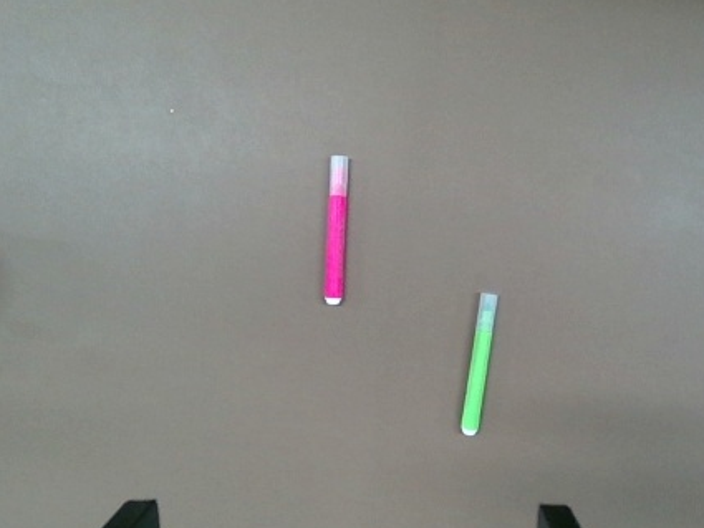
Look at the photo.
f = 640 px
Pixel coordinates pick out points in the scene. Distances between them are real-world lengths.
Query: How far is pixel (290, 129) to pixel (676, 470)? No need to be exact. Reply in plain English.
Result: I'd say 48 cm.
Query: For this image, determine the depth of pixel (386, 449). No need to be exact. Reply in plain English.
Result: Depth: 59 cm.
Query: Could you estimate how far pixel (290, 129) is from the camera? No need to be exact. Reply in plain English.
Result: Roughly 58 cm from the viewpoint.
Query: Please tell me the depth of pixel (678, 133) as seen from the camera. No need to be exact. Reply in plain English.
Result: Somewhere near 56 cm.
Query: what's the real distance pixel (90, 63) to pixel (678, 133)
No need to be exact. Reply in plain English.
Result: Estimated: 53 cm.
